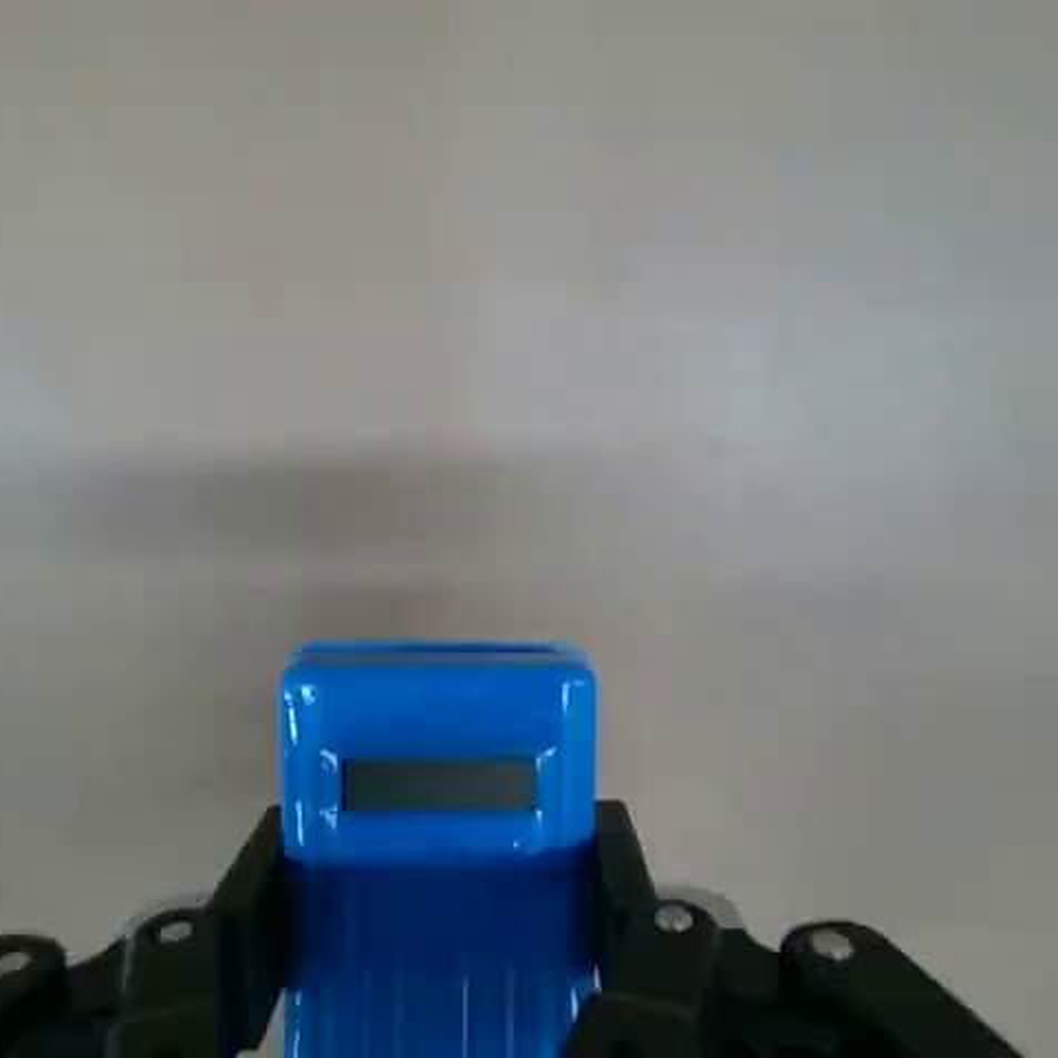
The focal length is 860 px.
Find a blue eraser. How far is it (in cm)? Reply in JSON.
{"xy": [435, 783], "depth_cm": 13.4}
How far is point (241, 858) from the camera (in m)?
0.129
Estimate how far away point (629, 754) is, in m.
0.291
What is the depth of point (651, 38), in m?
0.269
